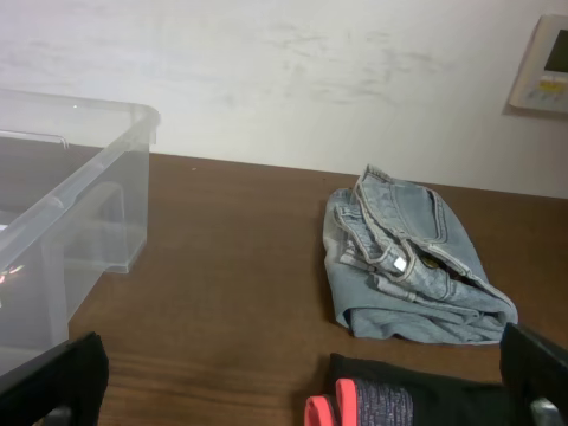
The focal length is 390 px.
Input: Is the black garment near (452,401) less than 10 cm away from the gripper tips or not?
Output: no
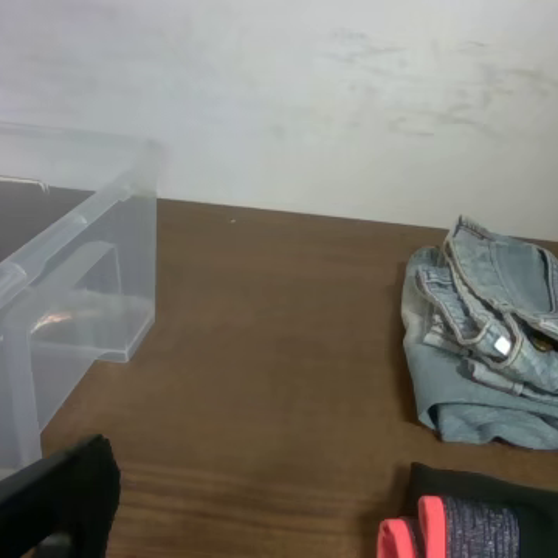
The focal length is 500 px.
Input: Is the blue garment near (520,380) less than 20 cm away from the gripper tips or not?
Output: no
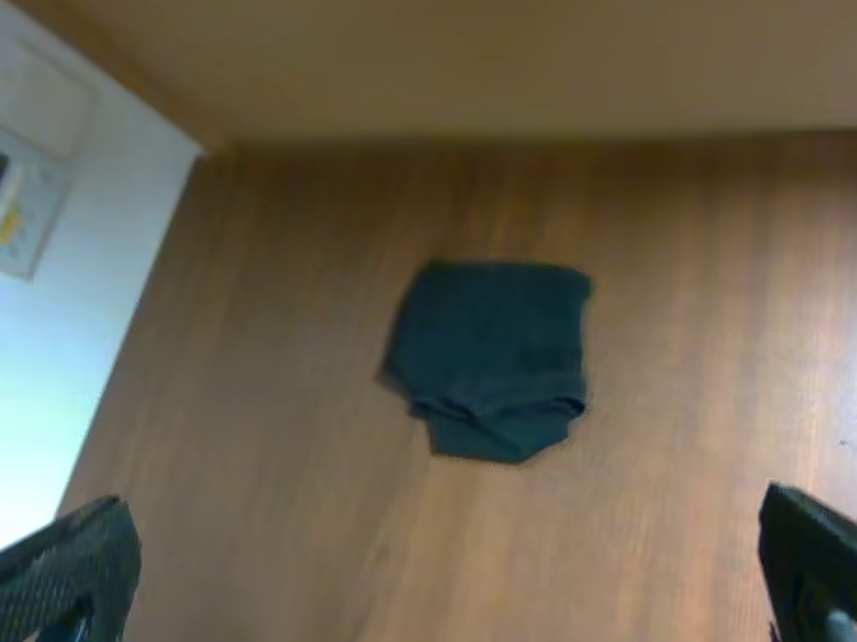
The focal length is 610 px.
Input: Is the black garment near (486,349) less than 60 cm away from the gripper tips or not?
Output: yes
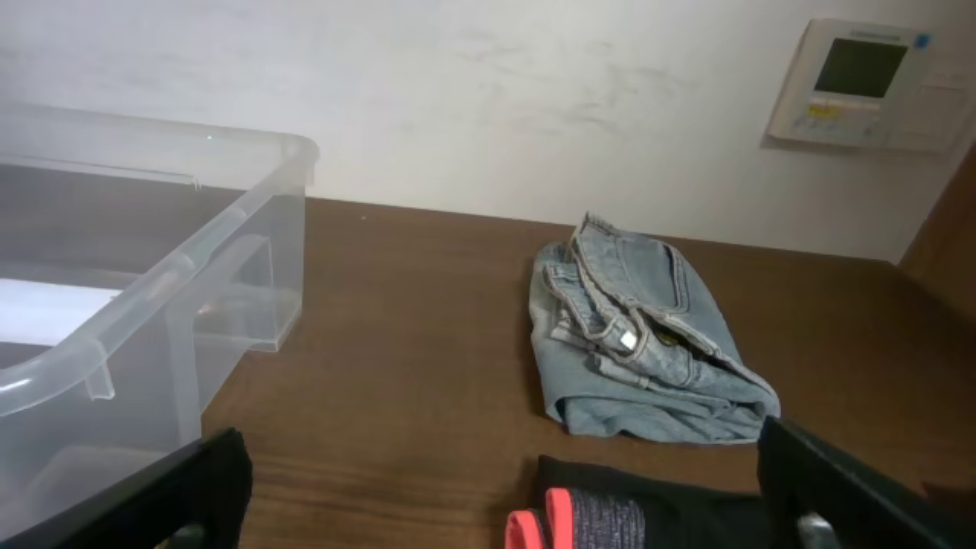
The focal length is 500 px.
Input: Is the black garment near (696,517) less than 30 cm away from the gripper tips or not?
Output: yes
